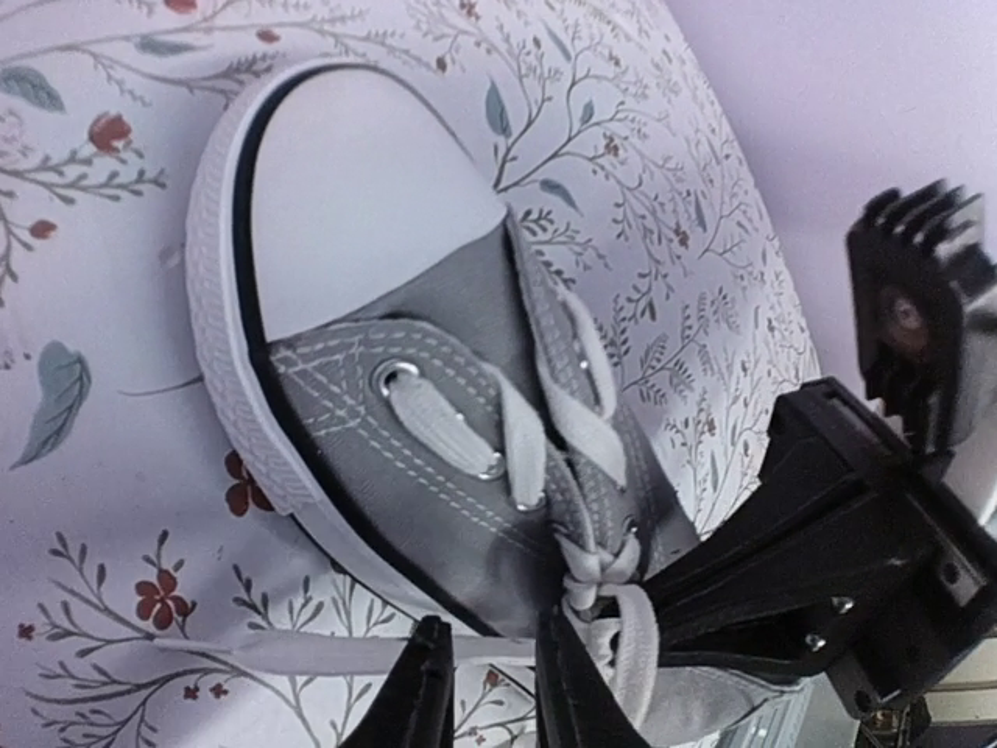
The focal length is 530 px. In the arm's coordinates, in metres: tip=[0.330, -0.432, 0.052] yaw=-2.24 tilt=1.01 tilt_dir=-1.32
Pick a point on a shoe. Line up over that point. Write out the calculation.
Shoe: pixel (413, 388)
Where the gripper would land: (397, 612)
Gap right in the image ≈ -0.015 m, after correcting for the viewing angle (in raw pixels, the point is right of the landing spot)
Gap up in the image ≈ 0.048 m
Image right, in the arm's axes = (cos(yaw), sin(yaw)) = (cos(-2.24), sin(-2.24)) = (-0.620, -0.784)
Image up, in the arm's axes = (-sin(yaw), cos(yaw)) = (0.784, -0.620)
Move = gap right × image right + gap up × image up = -0.015 × (-0.620, -0.784) + 0.048 × (0.784, -0.620) = (0.047, -0.018) m
Goal = tip + move = (0.330, -0.432) + (0.047, -0.018) = (0.377, -0.450) m
Distance to move = √(0.047² + (-0.018)²) = 0.050 m
Lined up before the move (within 0.02 m)? 0.050 ≥ 0.02, so no
